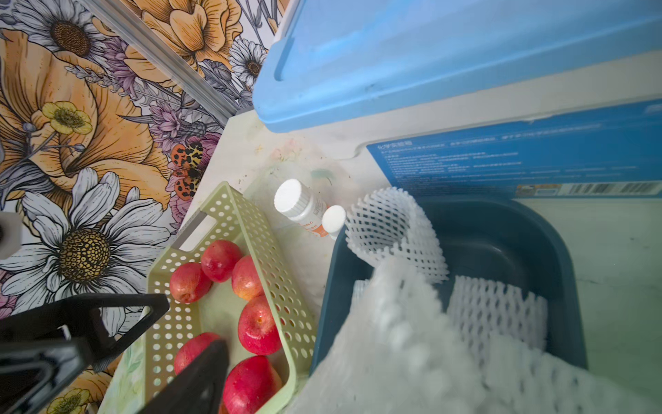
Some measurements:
> If the image were cropped to keep only x < width / 2, would the part of the dark blue bin at (500, 243) be cut out?
yes
> Reading the photo row by row from the bottom, which of the apple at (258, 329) or the white bottle at (297, 203) would you reach first?
the apple
> If the gripper moved right, as seen from its wrist camera, would that carry it toward the apple?
no
